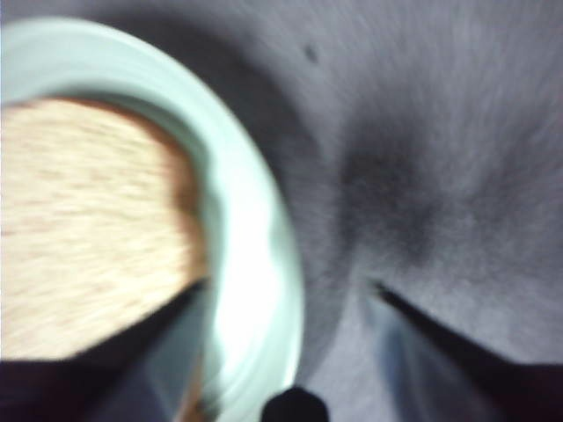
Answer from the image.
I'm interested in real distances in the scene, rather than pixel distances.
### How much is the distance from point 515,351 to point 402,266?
approx. 4.7 centimeters

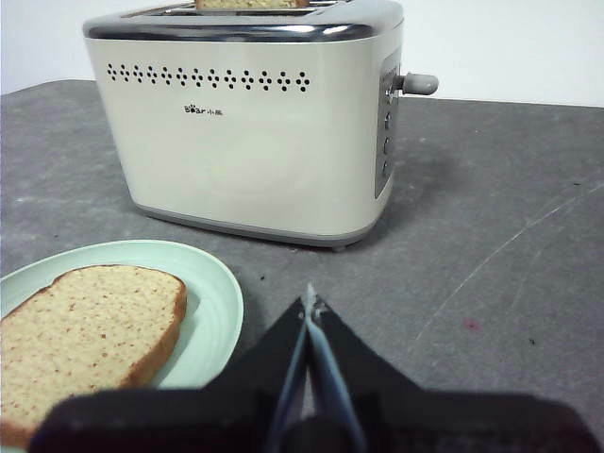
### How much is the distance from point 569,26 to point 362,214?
approx. 50.8 centimeters

